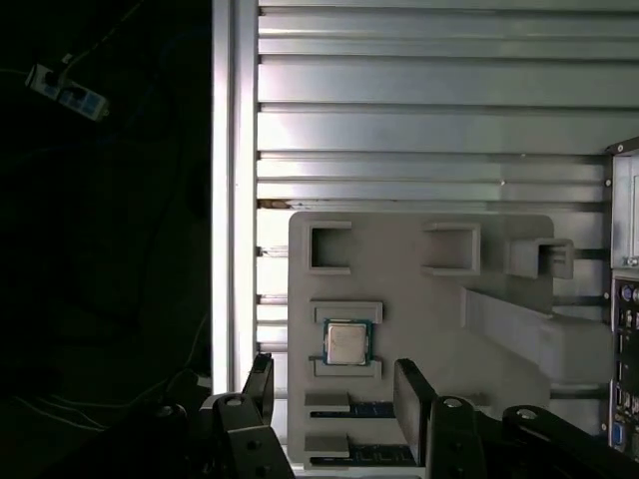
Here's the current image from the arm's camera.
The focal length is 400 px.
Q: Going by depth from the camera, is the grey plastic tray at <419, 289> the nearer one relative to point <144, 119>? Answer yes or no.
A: Yes
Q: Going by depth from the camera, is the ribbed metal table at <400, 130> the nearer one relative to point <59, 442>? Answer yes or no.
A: Yes
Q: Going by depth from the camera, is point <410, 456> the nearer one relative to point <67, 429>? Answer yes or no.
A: Yes
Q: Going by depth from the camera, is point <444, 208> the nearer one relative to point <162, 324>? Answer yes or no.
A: Yes
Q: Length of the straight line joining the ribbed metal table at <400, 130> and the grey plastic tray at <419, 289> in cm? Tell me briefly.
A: approx 13.3 centimetres
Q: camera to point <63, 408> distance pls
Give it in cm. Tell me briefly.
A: 118.8 centimetres or so.
